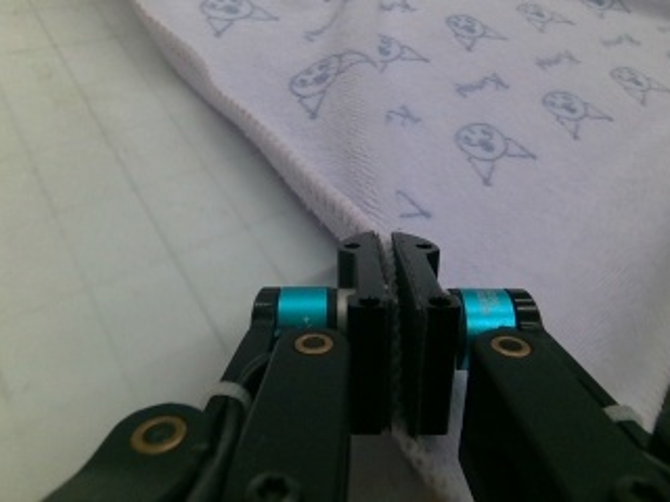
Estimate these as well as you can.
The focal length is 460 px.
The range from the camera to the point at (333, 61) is 6.6 inches.
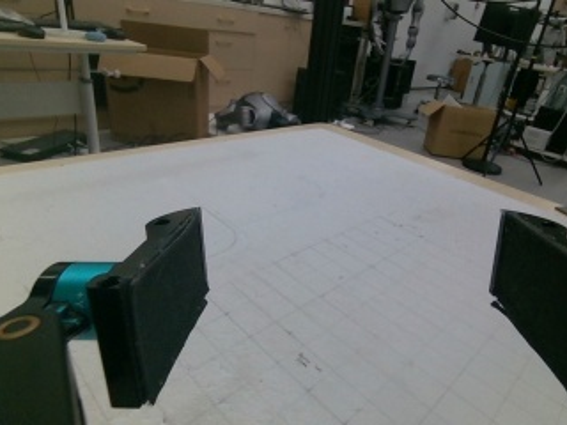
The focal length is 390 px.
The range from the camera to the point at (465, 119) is 104.1 inches.
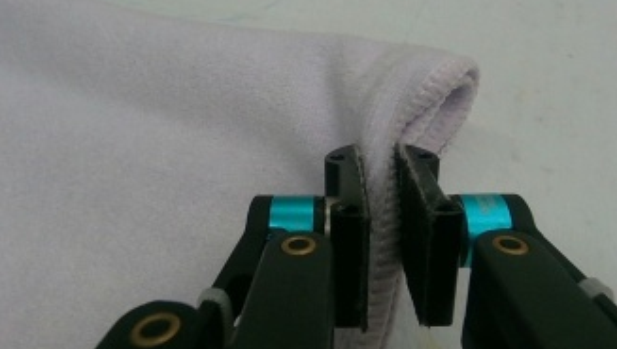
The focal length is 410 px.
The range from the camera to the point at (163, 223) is 5.9 inches.
